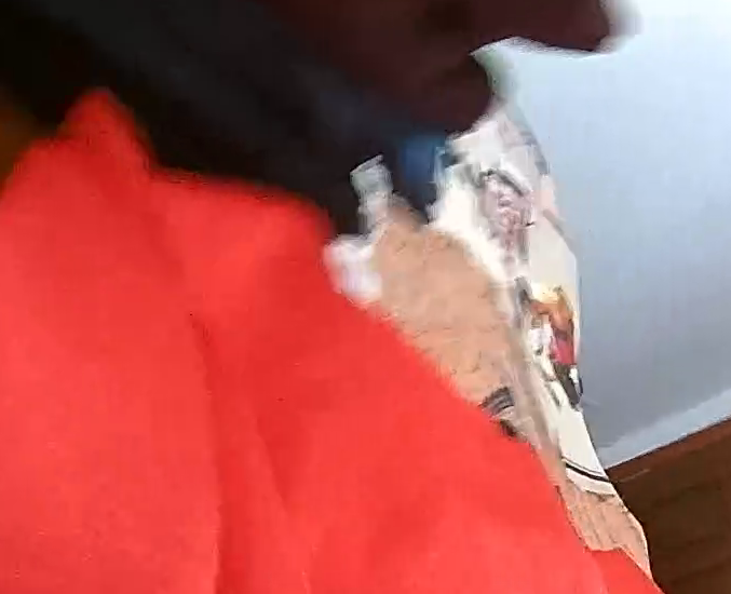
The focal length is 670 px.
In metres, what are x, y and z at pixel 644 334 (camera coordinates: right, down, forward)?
(0.881, 0.078, 1.958)

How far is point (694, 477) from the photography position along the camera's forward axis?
200.0 cm

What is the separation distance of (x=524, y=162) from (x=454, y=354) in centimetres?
49.3

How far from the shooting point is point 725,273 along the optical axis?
5.845 ft

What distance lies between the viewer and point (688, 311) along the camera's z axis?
188.8cm

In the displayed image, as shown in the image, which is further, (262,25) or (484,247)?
(484,247)

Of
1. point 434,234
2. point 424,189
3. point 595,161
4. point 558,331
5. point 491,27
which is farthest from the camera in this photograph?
point 595,161

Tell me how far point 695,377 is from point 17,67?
2.287 m

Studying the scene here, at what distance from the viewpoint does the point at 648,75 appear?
4.648ft

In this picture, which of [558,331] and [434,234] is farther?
[558,331]

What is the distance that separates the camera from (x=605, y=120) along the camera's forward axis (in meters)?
1.508

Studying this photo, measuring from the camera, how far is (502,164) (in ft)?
2.330

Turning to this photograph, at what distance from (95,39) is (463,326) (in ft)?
0.785

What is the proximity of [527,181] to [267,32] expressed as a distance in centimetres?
62.9

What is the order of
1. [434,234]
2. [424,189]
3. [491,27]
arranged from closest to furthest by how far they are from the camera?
[491,27] < [424,189] < [434,234]

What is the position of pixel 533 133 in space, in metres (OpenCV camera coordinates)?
(0.417, -0.397, 1.540)

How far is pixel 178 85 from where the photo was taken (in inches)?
7.56

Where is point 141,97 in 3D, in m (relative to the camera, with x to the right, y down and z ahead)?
(-0.067, -0.065, 0.196)

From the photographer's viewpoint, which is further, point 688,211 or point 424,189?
point 688,211

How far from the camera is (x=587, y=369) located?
6.819 feet

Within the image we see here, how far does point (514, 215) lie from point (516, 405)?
14.18 inches

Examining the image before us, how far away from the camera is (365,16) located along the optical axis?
0.565 ft

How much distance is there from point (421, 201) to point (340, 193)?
0.099 feet
